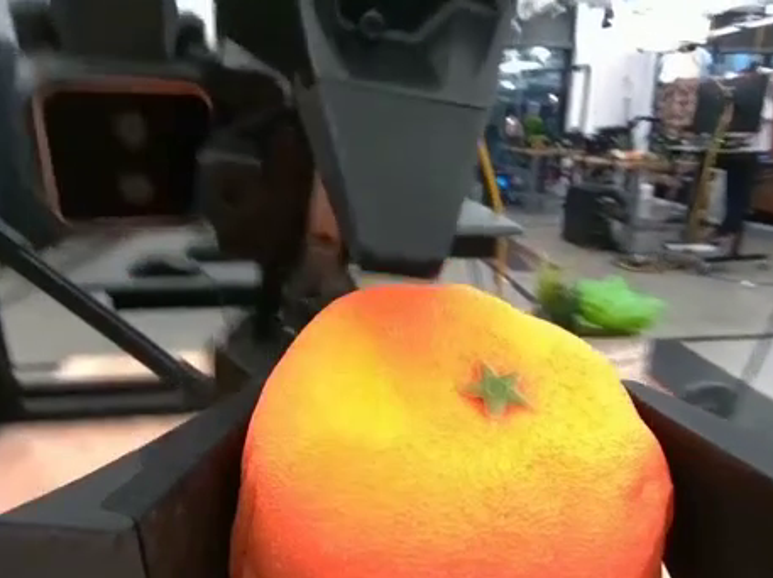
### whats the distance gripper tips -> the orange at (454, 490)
1.6 inches

